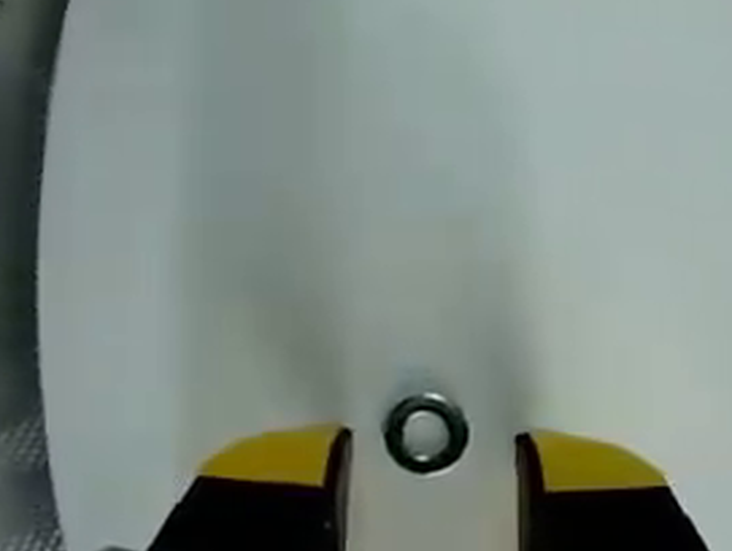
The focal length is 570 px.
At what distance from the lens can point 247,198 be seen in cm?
14.2

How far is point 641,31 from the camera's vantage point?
5.23 inches

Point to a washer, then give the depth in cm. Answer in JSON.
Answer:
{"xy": [425, 433], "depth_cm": 12.7}

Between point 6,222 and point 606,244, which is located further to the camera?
point 6,222

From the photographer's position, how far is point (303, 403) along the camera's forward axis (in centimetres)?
13.3

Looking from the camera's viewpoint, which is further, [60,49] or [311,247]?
[60,49]

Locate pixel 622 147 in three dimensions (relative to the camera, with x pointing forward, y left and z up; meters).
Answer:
(0.130, -0.064, 0.031)

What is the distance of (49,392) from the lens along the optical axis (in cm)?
14.3

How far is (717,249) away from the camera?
12.3cm

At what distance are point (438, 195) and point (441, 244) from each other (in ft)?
0.039

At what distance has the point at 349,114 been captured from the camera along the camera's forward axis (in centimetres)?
14.1

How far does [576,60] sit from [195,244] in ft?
0.360

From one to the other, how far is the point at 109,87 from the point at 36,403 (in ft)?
0.339

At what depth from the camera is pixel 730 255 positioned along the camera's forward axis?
4.79 inches

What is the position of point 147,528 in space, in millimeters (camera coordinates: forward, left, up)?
(134, 58, -68)

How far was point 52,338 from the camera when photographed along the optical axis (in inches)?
5.72

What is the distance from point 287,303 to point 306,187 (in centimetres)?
2.9
